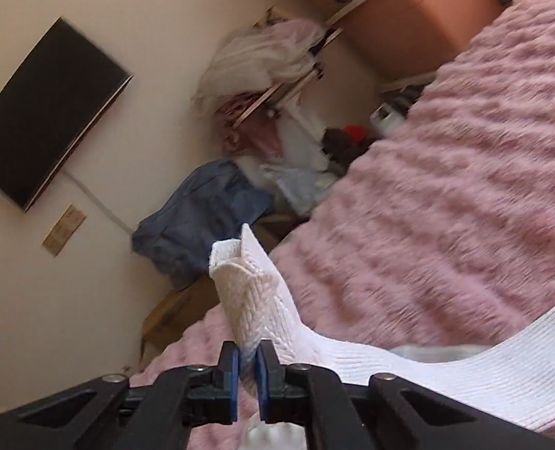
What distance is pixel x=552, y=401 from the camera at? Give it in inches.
The depth is 8 in.

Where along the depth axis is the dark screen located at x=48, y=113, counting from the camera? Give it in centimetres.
Roughly 135 cm.

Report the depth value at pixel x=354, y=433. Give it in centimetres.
6 cm.

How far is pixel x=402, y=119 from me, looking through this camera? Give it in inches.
I'd say 44 in.

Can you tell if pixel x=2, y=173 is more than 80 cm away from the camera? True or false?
True.

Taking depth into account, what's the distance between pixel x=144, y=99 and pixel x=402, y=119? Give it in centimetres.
Estimated: 103 cm.

